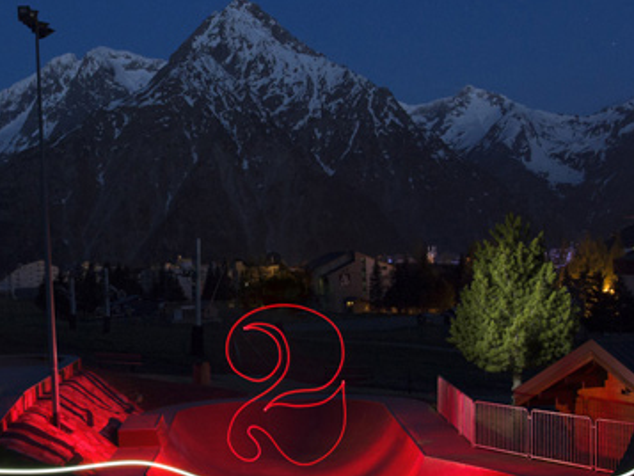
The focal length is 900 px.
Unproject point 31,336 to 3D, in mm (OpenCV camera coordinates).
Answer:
(-16177, 5603, 50223)

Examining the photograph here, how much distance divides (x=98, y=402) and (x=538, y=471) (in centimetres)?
1465

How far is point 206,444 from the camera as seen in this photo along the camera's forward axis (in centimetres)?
2770

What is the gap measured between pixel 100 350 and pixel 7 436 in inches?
973

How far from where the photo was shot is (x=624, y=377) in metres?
20.6

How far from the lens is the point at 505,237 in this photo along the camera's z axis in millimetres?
31126

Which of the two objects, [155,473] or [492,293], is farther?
[492,293]

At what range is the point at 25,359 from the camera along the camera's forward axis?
35.6 meters

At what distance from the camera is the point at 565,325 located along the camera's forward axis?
31.2 metres

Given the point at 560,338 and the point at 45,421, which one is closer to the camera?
the point at 45,421

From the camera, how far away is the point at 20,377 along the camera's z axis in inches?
1179

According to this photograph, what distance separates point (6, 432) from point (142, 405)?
10106mm

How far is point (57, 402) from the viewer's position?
2183 centimetres

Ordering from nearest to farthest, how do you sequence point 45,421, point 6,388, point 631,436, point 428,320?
point 631,436 → point 45,421 → point 6,388 → point 428,320

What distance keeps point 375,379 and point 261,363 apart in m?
10.0

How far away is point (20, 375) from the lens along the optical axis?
30418mm

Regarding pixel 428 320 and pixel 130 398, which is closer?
pixel 130 398

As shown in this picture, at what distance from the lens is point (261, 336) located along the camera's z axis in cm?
6013

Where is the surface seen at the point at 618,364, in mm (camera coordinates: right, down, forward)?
(6933, 2957, 20936)

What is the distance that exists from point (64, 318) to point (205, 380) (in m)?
39.9

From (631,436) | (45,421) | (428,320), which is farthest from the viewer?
(428,320)

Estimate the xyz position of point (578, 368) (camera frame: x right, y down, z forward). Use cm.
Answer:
(669, 339, 2330)

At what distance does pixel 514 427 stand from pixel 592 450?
2862 mm
